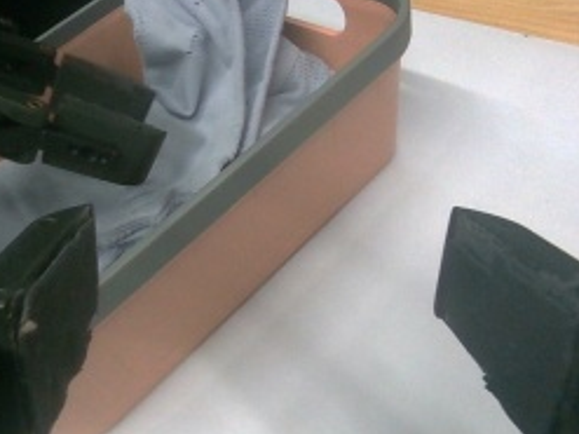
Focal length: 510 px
Q: How far away does the spot at [94, 90] sit from the point where this was shot in metres? Number only.
A: 0.193
Q: Is the spot at [209, 57] in excess of 0.1 m from the lens? Answer yes or no.
A: Yes
Q: distance from camera to the spot at [186, 69] in metres? Number only.
A: 0.278
Q: What's the range from the camera to the spot at [556, 294] in metres? Number only.
A: 0.073
Q: From the camera's point of view, is the spot at [73, 390] or the spot at [191, 50] farther away?
A: spot at [191, 50]
Q: What distance is the spot at [80, 38] from the camera at in metres? Number only.
A: 0.310
Q: Based on this photo, what's the distance between the spot at [209, 57] and the spot at [94, 90] in metres? Number only.
A: 0.104
